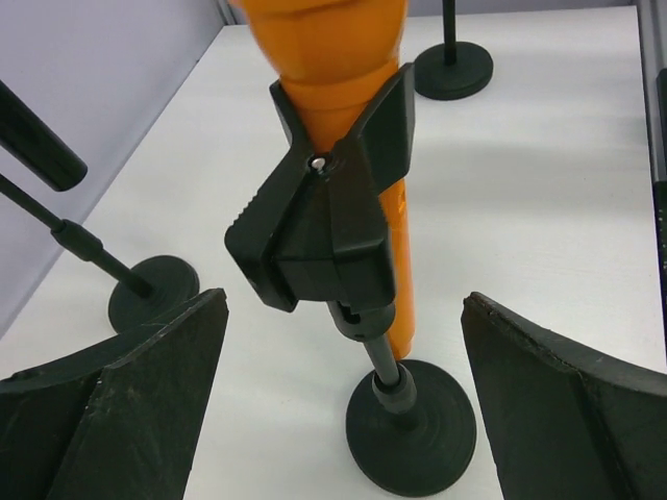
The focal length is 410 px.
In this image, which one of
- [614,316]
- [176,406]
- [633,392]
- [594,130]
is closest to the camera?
[633,392]

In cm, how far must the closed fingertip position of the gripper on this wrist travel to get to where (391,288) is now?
5.6

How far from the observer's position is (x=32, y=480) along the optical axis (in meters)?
0.063

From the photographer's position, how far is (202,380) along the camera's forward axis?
0.127m

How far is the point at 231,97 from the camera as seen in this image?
2.204ft

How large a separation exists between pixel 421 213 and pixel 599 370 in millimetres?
396

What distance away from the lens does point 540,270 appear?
0.400 meters

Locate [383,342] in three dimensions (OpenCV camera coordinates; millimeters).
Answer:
(18, 37, 166)

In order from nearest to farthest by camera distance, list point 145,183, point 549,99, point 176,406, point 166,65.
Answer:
point 176,406 → point 549,99 → point 145,183 → point 166,65

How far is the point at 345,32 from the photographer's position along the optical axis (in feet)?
0.318

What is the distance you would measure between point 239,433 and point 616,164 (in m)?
0.486

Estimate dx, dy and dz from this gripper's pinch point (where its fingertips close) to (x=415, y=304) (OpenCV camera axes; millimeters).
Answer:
(76, 35, 260)

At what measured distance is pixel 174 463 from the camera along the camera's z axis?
10.7 centimetres

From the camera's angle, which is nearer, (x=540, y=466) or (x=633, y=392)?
(x=633, y=392)

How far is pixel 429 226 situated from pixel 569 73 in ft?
0.997

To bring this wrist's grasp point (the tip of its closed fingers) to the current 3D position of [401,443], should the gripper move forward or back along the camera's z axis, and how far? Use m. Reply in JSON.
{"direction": "forward", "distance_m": 0.182}

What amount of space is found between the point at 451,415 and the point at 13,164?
0.605 m

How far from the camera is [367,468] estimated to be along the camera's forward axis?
0.330 meters

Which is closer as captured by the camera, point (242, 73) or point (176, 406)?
point (176, 406)

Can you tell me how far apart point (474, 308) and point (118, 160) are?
0.690 m

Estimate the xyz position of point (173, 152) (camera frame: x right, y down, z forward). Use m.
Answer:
(-0.256, -0.152, 0.627)

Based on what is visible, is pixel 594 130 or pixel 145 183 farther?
pixel 145 183

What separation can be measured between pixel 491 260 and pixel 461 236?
42mm

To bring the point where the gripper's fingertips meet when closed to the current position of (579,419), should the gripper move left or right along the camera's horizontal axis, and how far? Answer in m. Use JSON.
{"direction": "right", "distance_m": 0.043}

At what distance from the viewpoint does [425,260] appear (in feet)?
1.418

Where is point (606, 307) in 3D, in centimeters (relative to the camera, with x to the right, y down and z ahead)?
(24.3, 5.2, 36.7)

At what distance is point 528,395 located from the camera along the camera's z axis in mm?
95
